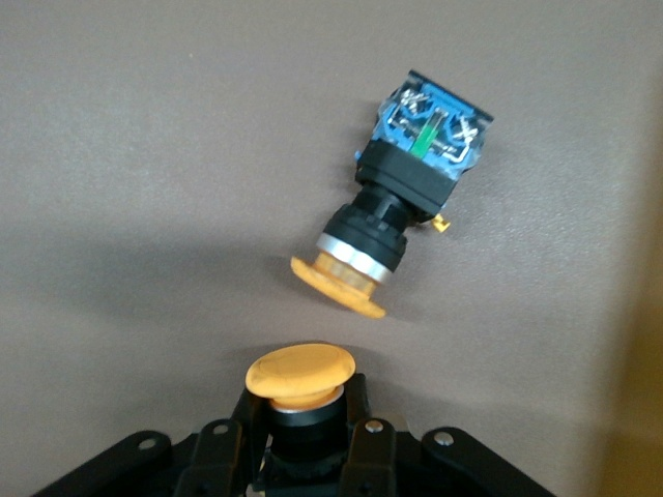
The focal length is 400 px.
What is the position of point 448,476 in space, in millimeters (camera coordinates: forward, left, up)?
(99, -28, -56)

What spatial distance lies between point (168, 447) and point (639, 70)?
210 millimetres

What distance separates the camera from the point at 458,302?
0.159 m

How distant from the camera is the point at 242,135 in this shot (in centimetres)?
16.4

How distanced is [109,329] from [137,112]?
0.092 m

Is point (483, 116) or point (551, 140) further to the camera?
point (551, 140)

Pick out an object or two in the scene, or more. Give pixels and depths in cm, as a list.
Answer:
- yellow-orange cap [300,385]: 12.9 cm

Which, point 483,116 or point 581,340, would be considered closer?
point 483,116

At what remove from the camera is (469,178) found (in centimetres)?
15.9

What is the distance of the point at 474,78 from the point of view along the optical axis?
158 mm

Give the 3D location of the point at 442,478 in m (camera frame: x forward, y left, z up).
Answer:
(0.100, -0.027, -0.058)

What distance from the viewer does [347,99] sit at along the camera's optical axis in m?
0.161

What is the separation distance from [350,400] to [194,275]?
8.1 centimetres

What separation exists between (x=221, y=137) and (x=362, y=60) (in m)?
0.065

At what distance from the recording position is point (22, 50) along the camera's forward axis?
0.169 m

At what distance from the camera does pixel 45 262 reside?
16.9 cm

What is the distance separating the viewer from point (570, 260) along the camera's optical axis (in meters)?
0.156
